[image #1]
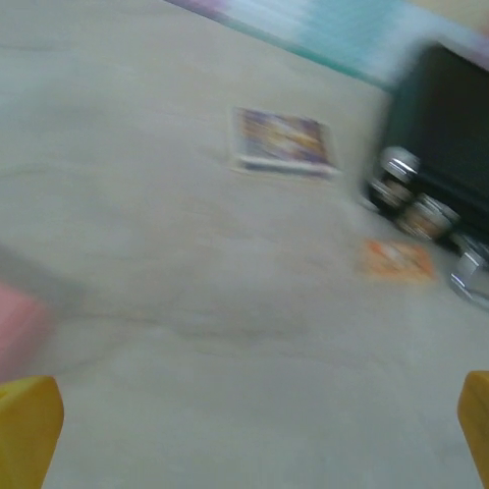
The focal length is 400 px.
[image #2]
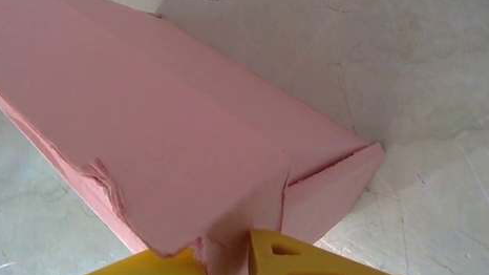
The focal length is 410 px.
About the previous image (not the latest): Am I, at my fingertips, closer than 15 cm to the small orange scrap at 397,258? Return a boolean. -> False
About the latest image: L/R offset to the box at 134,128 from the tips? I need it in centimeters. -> Something like 2.2 cm to the left.
